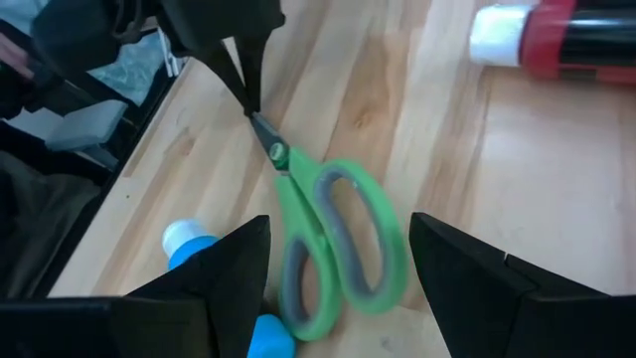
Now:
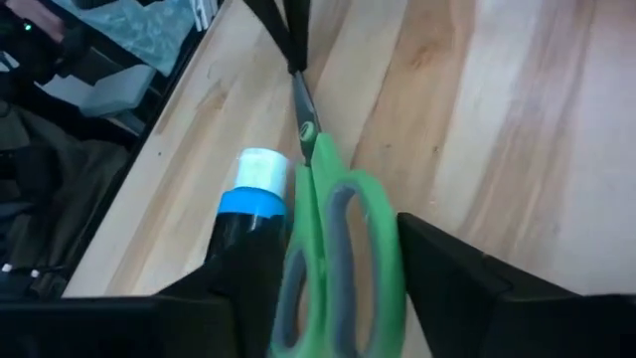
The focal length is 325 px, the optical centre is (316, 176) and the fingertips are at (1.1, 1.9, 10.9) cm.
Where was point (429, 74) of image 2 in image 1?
[369, 132]
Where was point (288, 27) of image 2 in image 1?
[244, 81]
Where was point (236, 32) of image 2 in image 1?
[203, 82]
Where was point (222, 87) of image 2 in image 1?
[190, 134]
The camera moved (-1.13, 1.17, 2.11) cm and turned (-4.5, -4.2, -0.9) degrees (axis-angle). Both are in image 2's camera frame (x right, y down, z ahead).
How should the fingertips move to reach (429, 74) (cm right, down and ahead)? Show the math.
Match in image 1: (369, 132)
Lens distortion: small
Corrected for the turn = (369, 132) rotated by (4.5, 4.2, 0.9) degrees = (396, 106)
Disparity in x = 396 - 429 = -33 px
Pixels from centre = 396 - 316 = 80 px
Depth = (focal length × move right - pixels from centre × move ahead) / disparity = (325 × (-1.13) - 80 × 2.11) / (-33) = (-367.25 - 168.8) / (-33) = -536.05 / (-33) = 16.2 cm
Right of the camera = (x - centre x) × depth / focal length = (429 - 316) × 16.2 / 325 = 5.6 cm
Down from the camera = (y - centre y) × depth / focal length = (74 - 176) × 16.2 / 325 = -5.1 cm
Offset = (right, down, depth) - fingertips = (5.6, -5.1, 16.2) - (1.1, 1.9, 10.9) = (4.5, -7.0, 5.3) cm
Would the fingertips close on that exact spot? no
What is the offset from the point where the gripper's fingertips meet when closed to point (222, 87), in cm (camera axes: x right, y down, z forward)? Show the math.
Match in image 1: (190, 134)
Lens distortion: small
Corrected for the turn = (190, 134) rotated by (4.5, 4.2, 0.9) degrees = (216, 107)
Disparity in y = 107 - 87 = 20 px
Pixels from centre = 107 - 176 = -69 px
Depth = (focal length × move down - pixels from centre × move ahead) / disparity = (325 × 1.17 - (-69) × 2.11) / 20 = (380.25 - (-145.59)) / 20 = 525.84 / 20 = 26.3 cm
Right of the camera = (x - centre x) × depth / focal length = (222 - 316) × 26.3 / 325 = -7.6 cm
Down from the camera = (y - centre y) × depth / focal length = (87 - 176) × 26.3 / 325 = -7.2 cm
Offset = (right, down, depth) - fingertips = (-7.6, -7.2, 26.3) - (1.1, 1.9, 10.9) = (-8.7, -9.1, 15.4) cm
Would the fingertips close on that exact spot? no
